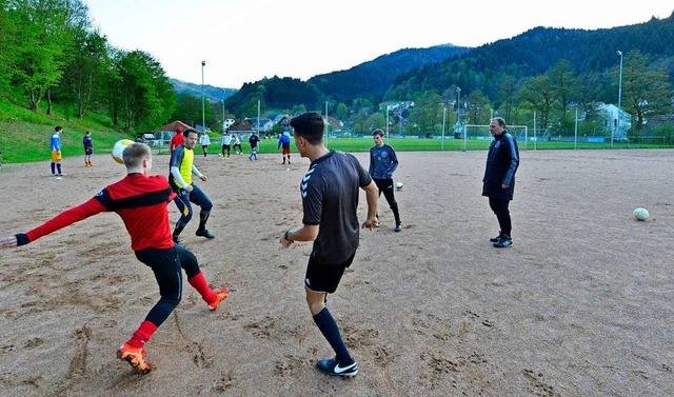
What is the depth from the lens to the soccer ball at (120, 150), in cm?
428.1
